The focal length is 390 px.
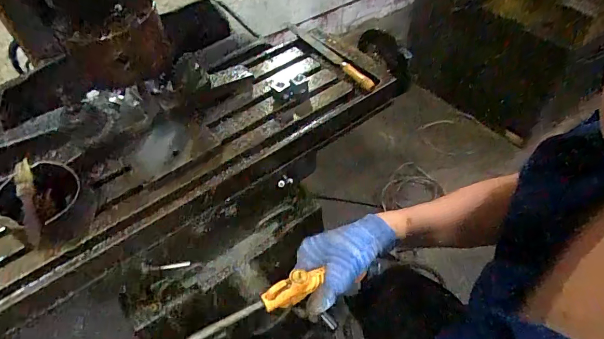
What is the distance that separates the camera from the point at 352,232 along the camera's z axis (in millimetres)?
433

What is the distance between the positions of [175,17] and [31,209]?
439 millimetres

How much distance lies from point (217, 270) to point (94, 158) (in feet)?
0.867

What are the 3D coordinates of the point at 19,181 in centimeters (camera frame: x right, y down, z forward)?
(-37.1, 1.5, 51.2)

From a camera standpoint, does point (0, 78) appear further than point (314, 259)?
Yes

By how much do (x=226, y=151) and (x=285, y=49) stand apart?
0.985 ft

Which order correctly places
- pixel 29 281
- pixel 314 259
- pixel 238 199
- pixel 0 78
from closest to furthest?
1. pixel 314 259
2. pixel 29 281
3. pixel 238 199
4. pixel 0 78

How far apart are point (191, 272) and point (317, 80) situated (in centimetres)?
40.2

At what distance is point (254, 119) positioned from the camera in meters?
0.661

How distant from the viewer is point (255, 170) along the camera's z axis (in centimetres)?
61.2

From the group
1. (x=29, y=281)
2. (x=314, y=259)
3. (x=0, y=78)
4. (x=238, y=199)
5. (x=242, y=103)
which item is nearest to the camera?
(x=314, y=259)

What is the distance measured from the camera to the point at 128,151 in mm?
592

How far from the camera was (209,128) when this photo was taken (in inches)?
25.47

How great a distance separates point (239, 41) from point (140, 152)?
0.322 metres

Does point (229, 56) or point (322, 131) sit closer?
point (322, 131)

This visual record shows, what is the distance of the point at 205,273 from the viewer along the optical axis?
0.661m

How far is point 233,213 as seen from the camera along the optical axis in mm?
637

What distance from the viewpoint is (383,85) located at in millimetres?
689

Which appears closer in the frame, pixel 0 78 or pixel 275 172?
pixel 275 172

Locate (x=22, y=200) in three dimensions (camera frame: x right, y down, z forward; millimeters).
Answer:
(-362, 41, 504)

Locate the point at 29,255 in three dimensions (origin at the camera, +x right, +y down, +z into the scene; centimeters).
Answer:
(-36.1, 11.4, 51.6)

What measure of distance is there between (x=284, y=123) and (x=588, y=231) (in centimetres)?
48.6

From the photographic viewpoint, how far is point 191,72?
636 mm
